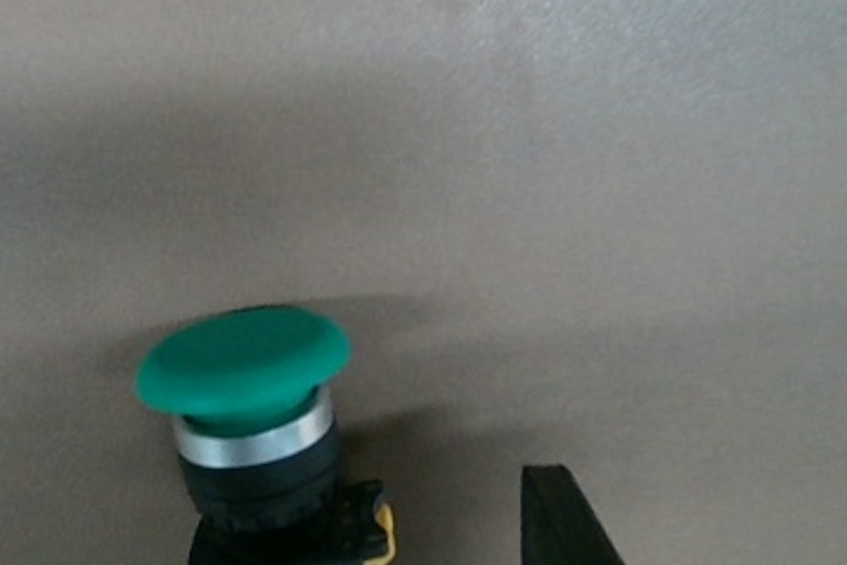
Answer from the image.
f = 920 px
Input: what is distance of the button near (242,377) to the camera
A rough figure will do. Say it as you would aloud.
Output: Six inches
